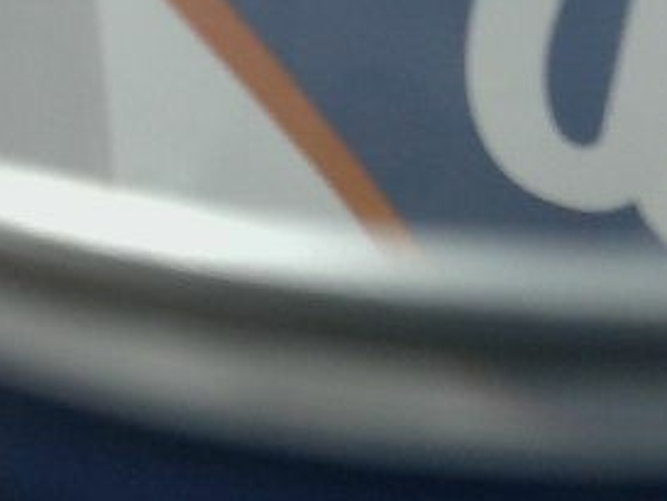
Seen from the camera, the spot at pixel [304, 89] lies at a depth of 16.6 cm.
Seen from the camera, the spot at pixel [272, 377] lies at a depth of 8.8 cm.
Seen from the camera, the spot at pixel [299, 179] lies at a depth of 16.6 cm.
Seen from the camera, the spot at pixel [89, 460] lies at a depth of 9.1 cm.
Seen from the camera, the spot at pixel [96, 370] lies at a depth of 9.0 cm.
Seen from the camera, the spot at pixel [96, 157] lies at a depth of 15.8 cm.
